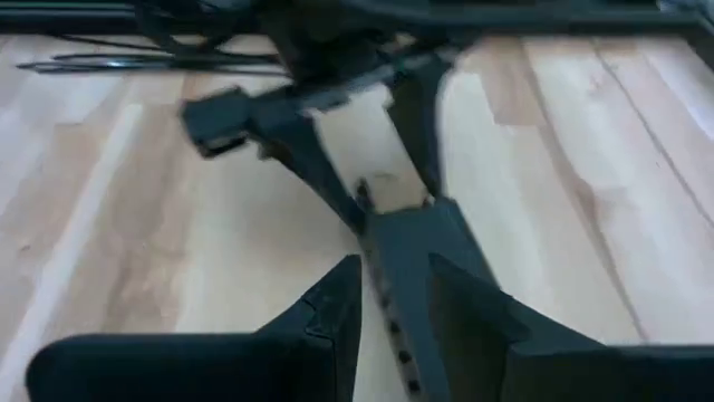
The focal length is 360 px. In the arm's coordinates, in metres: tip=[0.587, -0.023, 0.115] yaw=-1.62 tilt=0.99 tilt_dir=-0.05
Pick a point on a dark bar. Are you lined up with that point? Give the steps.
Dark bar: at (407, 239)
Where the gripper would land, going straight down: (376, 355)
Gap right in the picture ≈ 0.016 m
Gap up in the picture ≈ 0.050 m
Picture right, in the arm's axes = (cos(yaw), sin(yaw)) = (cos(-1.62), sin(-1.62)) = (-0.049, -0.999)
Picture up, in the arm's axes = (-sin(yaw), cos(yaw)) = (0.999, -0.049)
Move = gap right · picture right + gap up · picture up = 0.016 · (-0.049, -0.999) + 0.050 · (0.999, -0.049) = (0.049, -0.018) m
New position = tip + move = (0.587, -0.023) + (0.049, -0.018) = (0.636, -0.041) m
Distance to move = √(0.049² + (-0.018)²) = 0.052 m
Lined up (within 0.02 m)? 0.052 ≥ 0.02, so no
